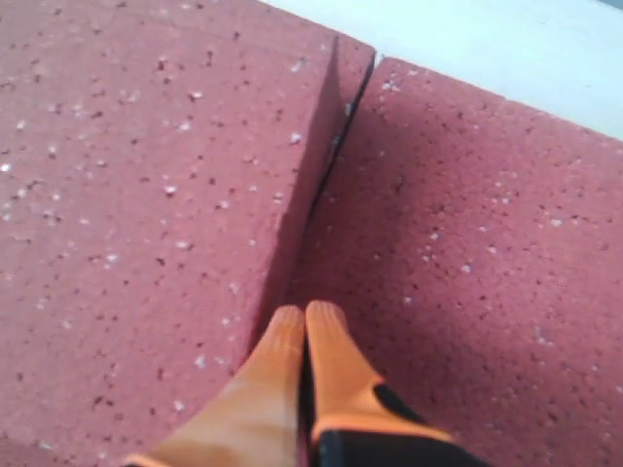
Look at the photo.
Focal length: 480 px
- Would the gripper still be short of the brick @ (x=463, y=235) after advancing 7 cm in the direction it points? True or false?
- false
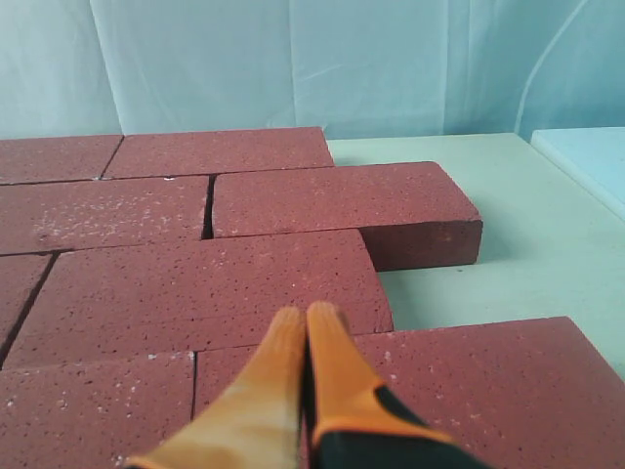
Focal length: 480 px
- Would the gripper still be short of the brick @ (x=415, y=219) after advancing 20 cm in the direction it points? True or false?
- true
